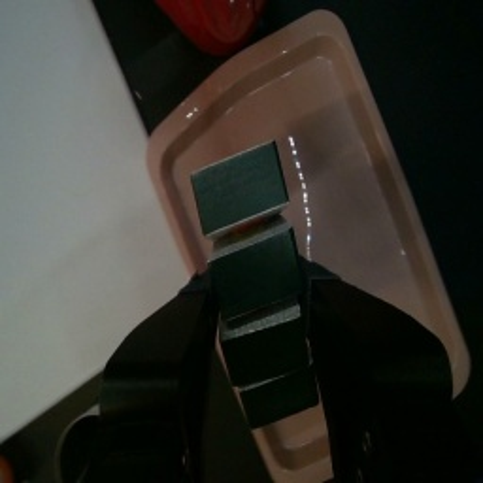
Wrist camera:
### Work out how long the sushi roll is. I need it in cm.
approx. 3.2 cm

### distance camera the sushi roll
I need it in cm.
approx. 10.7 cm

### camera to the pink tray distance pls
I need it in cm.
approx. 20.6 cm

### How far apart are the sushi roll seen at (242,195) and the pink tray seen at (368,180) in real space, point to point? I need it in cm.
approx. 13.5 cm

